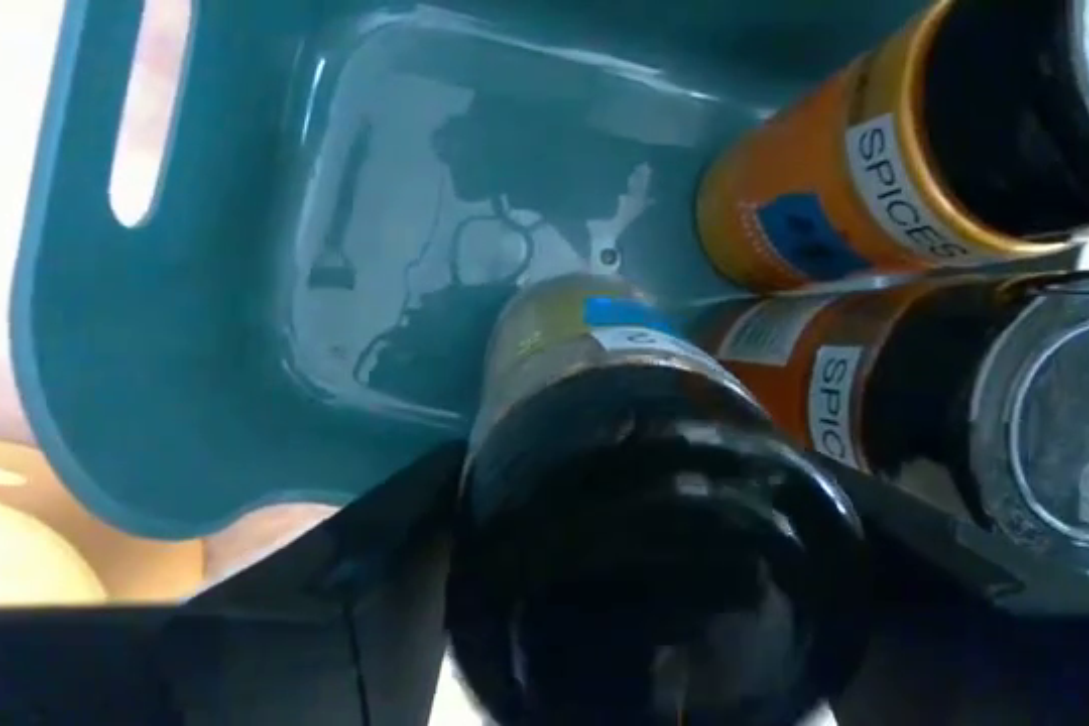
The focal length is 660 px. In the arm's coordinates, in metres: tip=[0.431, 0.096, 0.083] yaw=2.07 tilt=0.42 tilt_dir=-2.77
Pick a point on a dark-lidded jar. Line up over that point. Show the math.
Dark-lidded jar: pixel (656, 577)
Where the gripper would land: (609, 477)
Error right in the picture: about -0.002 m
Error up in the picture: about -0.004 m
Picture right, in the arm's axes = (cos(yaw), sin(yaw)) = (cos(2.07), sin(2.07)) = (-0.479, 0.878)
Picture up, in the arm's axes = (-sin(yaw), cos(yaw)) = (-0.878, -0.479)
Move = error right * picture right + error up * picture up = -0.002 * (-0.479, 0.878) + (-0.004) * (-0.878, -0.479) = (0.004, 0.000) m
New position = tip + move = (0.431, 0.096) + (0.004, 0.000) = (0.435, 0.096) m
Length of the move = sqrt(0.004^2 + 0.000^2) = 0.004 m
Lined up already (within 0.02 m)? 0.004 < 0.02, so yes
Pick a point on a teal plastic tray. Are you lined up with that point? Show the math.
Teal plastic tray: pixel (446, 150)
Where the gripper would land: (609, 477)
Error right in the picture: about -0.035 m
Error up in the picture: about 0.080 m
Picture right, in the arm's axes = (cos(yaw), sin(yaw)) = (cos(2.07), sin(2.07)) = (-0.479, 0.878)
Picture up, in the arm's axes = (-sin(yaw), cos(yaw)) = (-0.878, -0.479)
Move = error right * picture right + error up * picture up = -0.035 * (-0.479, 0.878) + 0.080 * (-0.878, -0.479) = (-0.053, -0.069) m
New position = tip + move = (0.431, 0.096) + (-0.053, -0.069) = (0.378, 0.027) m
Length of the move = sqrt((-0.053)^2 + (-0.069)^2) = 0.087 m
Lined up (within 0.02 m)? 0.087 >= 0.02, so no
